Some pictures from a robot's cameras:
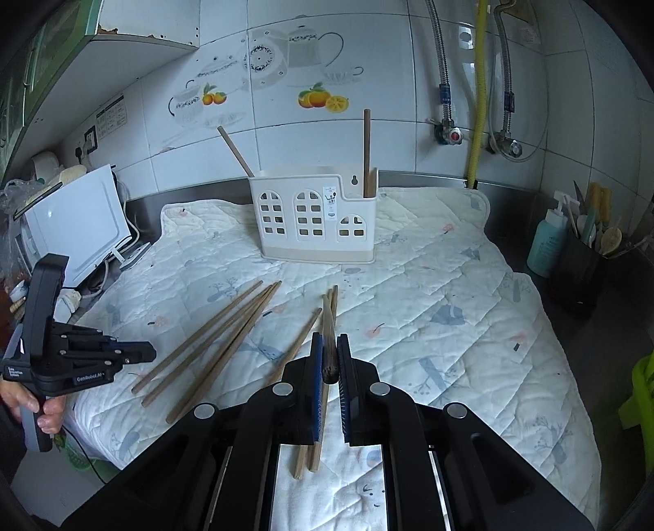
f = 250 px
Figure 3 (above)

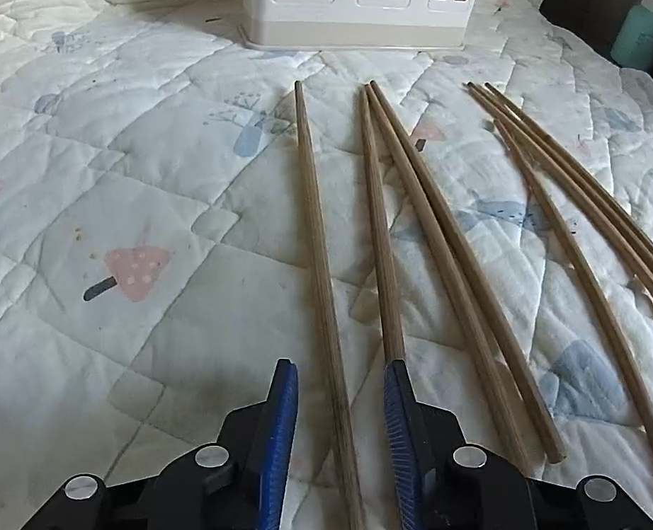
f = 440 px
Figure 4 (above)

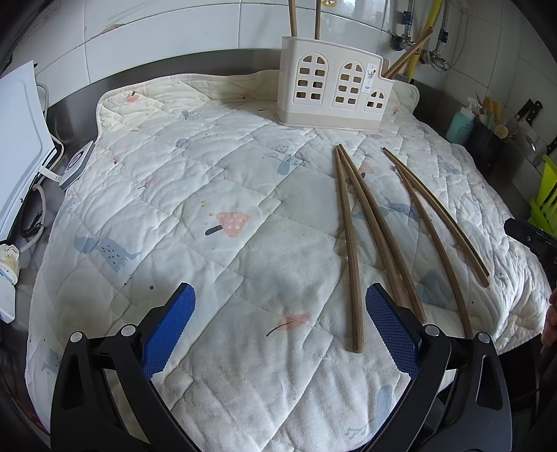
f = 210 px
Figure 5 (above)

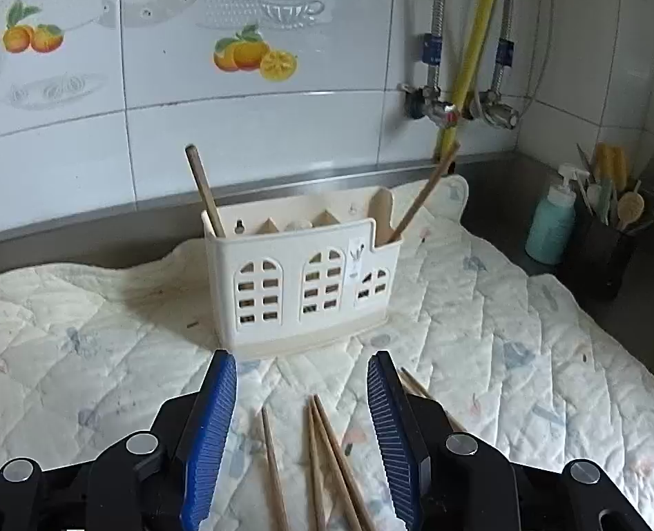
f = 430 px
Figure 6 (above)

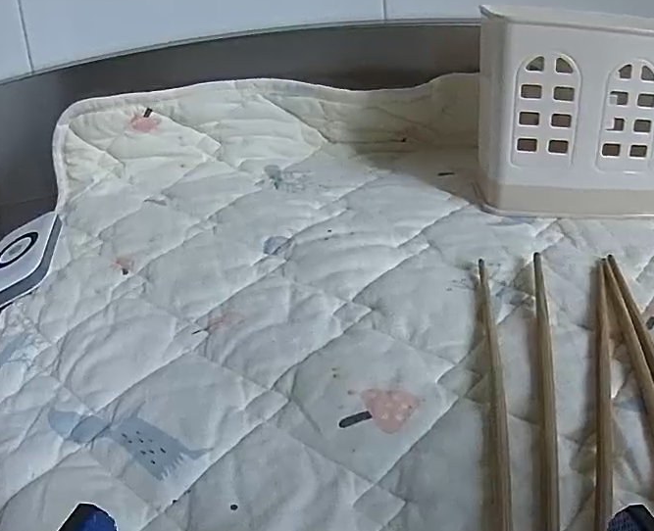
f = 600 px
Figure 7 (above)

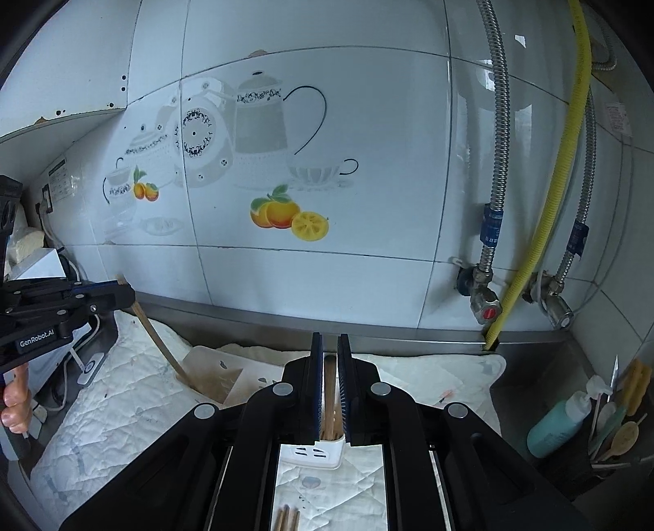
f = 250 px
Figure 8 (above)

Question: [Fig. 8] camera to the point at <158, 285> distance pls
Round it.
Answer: 16 inches.

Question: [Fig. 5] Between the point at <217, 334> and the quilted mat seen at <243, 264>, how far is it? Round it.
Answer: 2 inches.

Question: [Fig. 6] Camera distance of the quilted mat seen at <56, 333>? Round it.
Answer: 16 inches.

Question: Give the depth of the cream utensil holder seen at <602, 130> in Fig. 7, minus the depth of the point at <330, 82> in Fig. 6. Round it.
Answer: -4 inches.

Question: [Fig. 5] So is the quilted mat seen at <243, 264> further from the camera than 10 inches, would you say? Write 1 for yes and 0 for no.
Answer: 0

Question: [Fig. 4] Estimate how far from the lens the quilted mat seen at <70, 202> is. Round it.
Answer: 7 inches.

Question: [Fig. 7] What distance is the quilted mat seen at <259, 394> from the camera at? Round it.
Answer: 11 inches.

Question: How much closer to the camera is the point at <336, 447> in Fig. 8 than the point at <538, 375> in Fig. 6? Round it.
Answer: 8 inches.

